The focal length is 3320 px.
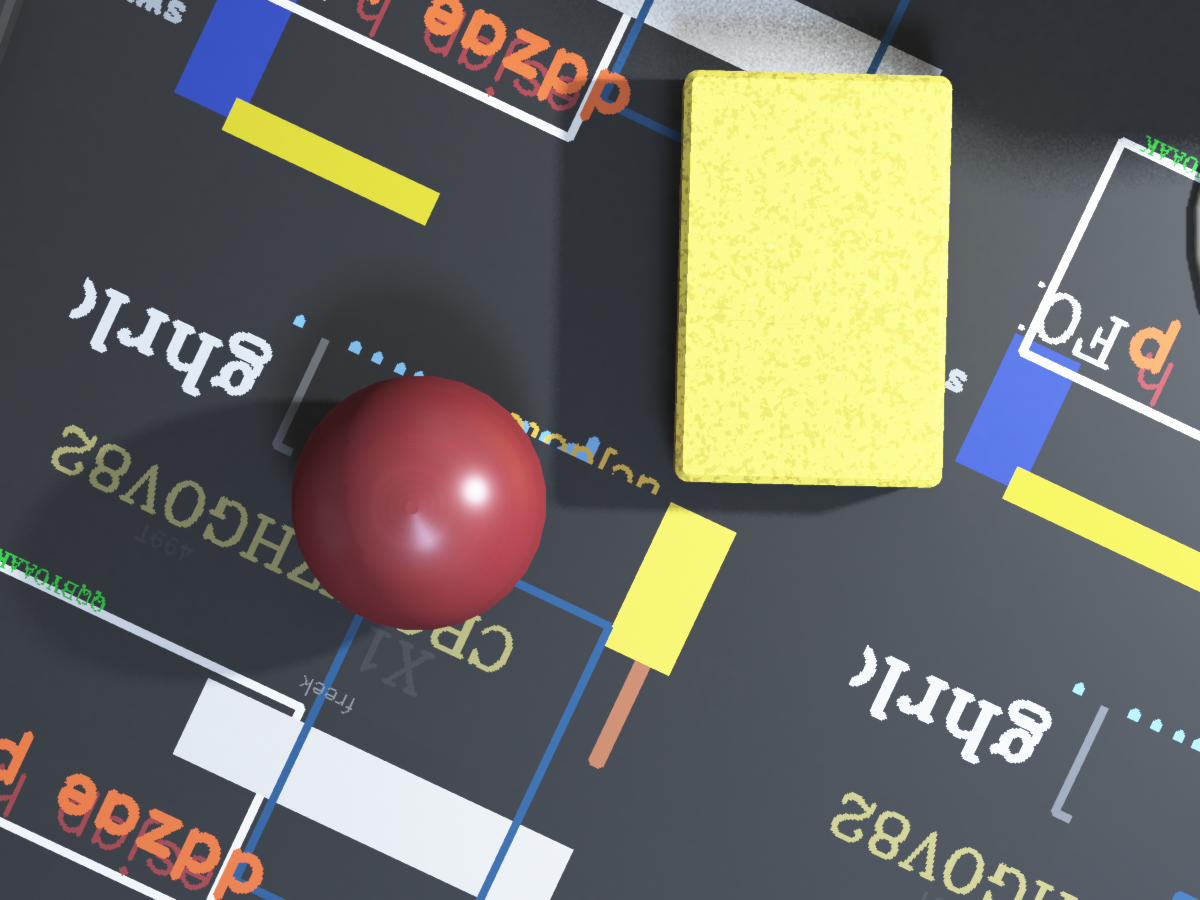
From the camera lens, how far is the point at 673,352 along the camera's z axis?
901mm

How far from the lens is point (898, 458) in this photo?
0.871 meters

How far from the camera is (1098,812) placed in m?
0.903

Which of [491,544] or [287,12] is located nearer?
[491,544]

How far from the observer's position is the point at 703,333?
87.0 cm

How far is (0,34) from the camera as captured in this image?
88.6 cm

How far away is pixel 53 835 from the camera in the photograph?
903 millimetres

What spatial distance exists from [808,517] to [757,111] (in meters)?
0.113

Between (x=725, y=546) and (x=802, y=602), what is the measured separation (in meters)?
0.026

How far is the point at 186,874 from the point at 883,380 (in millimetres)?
232

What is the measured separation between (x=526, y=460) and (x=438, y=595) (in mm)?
42

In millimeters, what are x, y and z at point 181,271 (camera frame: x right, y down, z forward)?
(-113, -48, 900)

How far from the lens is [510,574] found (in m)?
0.855

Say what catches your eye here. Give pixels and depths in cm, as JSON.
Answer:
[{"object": "sponge", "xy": [812, 278], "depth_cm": 87.0}]

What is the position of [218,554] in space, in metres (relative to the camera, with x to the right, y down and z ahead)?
(-0.104, 0.028, 0.902)

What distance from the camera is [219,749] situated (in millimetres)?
903

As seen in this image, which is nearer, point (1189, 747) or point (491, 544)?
point (491, 544)
